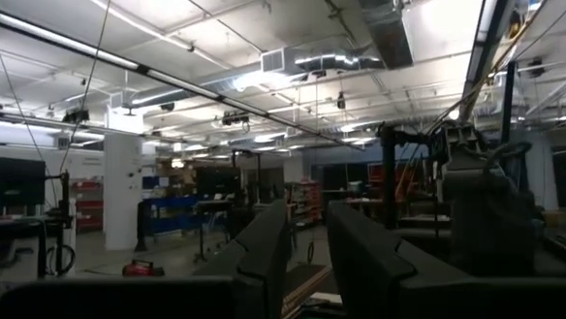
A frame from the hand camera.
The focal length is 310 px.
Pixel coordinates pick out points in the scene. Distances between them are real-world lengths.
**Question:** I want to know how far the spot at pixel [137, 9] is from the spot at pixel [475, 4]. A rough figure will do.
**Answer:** distance from the spot at pixel [137, 9] to the spot at pixel [475, 4] is roughly 132 in

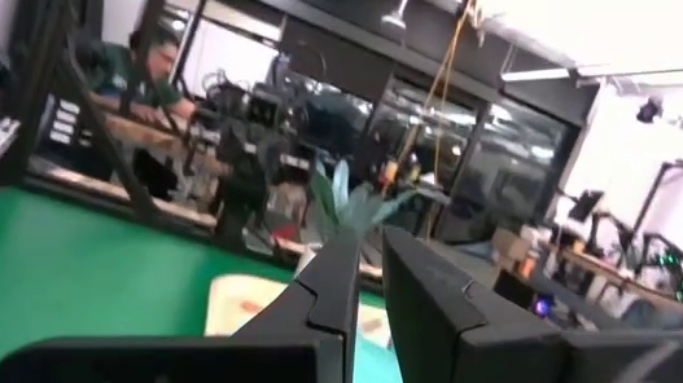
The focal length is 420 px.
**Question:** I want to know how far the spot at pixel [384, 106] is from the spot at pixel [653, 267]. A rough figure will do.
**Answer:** distance from the spot at pixel [384, 106] to the spot at pixel [653, 267] is roughly 92 in

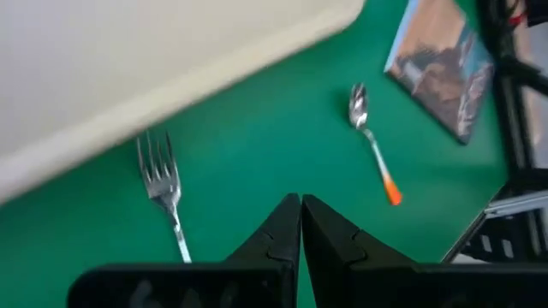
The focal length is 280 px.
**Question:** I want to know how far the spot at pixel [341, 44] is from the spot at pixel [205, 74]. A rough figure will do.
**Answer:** distance from the spot at pixel [341, 44] to the spot at pixel [205, 74] is roughly 7 in

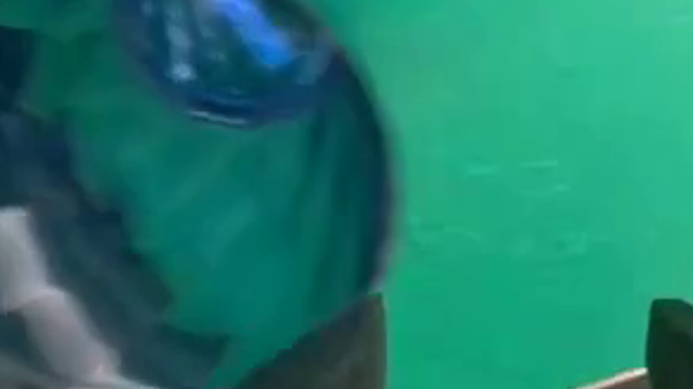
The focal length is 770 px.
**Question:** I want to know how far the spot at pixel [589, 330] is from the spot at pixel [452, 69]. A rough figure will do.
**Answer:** distance from the spot at pixel [589, 330] to the spot at pixel [452, 69] is roughly 4 in

